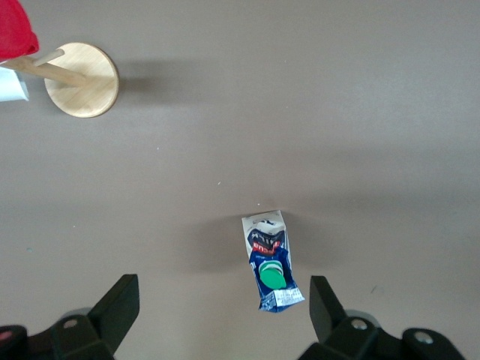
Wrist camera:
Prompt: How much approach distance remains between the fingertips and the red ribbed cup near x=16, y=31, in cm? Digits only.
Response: 10.7

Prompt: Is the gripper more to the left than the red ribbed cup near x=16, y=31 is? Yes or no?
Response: no

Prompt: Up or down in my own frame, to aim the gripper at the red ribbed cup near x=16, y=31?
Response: up

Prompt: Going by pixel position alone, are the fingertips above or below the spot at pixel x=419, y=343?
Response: above

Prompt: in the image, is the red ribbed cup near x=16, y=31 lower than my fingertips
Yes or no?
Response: no

